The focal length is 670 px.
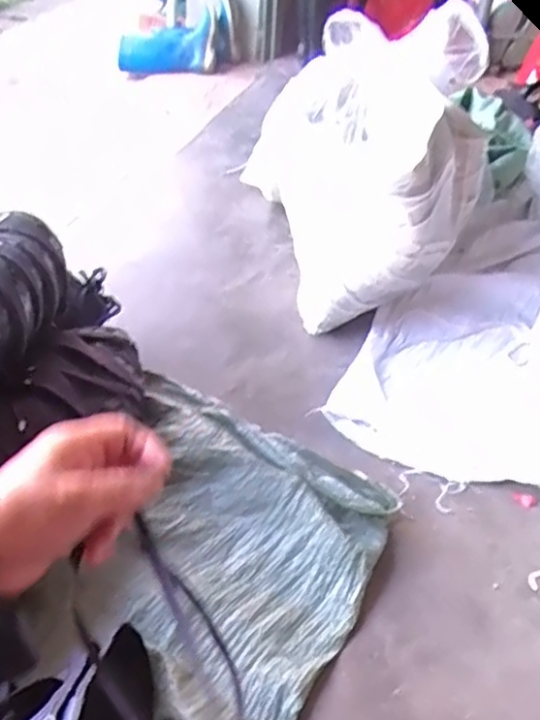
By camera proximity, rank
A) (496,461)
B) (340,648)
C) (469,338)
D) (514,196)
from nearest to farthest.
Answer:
(340,648), (496,461), (469,338), (514,196)

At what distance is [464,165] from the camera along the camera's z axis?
49.22 inches

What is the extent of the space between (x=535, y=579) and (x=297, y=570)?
0.325m

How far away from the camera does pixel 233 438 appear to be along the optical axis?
3.195 ft

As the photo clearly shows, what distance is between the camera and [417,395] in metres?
1.135

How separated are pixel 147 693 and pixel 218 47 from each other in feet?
7.310

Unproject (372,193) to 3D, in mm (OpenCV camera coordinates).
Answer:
(182, -296, 1190)

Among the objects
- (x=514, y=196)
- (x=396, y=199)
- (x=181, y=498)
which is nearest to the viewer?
(x=181, y=498)

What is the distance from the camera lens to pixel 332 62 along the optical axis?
1331mm

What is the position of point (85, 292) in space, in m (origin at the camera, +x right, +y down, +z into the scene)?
(-0.296, -0.109, 1.078)

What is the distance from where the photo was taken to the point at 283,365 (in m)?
1.176

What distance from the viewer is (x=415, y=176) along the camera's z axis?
1148 mm

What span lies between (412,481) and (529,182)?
36.71 inches

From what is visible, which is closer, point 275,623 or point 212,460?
point 275,623

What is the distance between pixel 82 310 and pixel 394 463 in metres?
0.547

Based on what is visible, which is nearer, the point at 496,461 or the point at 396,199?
the point at 496,461

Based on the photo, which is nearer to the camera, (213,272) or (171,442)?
(171,442)

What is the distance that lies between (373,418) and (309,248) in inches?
15.63

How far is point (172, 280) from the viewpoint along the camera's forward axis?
1.384 m

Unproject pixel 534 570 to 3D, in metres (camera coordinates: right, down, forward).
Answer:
(0.361, 0.287, 0.904)

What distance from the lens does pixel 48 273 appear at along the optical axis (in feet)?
2.923

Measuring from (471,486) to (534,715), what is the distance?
33.0 cm

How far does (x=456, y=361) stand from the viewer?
48.45 inches
